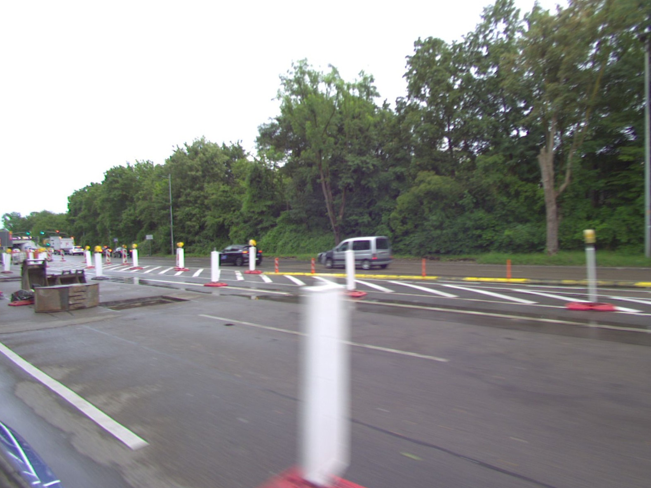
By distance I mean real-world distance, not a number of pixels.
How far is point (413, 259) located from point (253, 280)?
44.6 feet

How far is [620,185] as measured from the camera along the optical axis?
23.9m

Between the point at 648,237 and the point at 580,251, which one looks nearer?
the point at 648,237

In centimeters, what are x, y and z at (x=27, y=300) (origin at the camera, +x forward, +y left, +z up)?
(1240, 866, -160)

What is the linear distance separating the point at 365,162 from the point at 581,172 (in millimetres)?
13218

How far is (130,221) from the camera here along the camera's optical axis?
7063 centimetres

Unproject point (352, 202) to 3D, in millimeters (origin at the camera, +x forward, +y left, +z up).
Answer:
(31090, -2092, 3028)

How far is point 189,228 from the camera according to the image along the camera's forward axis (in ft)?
166

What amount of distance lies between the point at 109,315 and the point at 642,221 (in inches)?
915

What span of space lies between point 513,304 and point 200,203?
46.1 metres

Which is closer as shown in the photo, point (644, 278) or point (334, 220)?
point (644, 278)

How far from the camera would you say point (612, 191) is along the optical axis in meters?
24.1

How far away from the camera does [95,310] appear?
426 inches

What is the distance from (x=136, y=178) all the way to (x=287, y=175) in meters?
43.2

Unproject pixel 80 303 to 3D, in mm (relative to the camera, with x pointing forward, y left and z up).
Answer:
(10751, 6220, -1461)

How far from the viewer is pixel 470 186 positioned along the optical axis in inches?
1096

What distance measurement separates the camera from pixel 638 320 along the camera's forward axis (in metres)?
7.08

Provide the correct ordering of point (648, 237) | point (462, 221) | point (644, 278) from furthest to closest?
point (462, 221) → point (648, 237) → point (644, 278)

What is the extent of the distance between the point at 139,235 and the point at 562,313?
7352 cm

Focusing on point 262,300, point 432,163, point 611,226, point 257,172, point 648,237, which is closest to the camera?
point 262,300

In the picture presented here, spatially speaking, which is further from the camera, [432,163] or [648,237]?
[432,163]

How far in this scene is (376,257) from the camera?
2070cm

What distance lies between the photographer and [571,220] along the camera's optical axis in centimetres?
2160
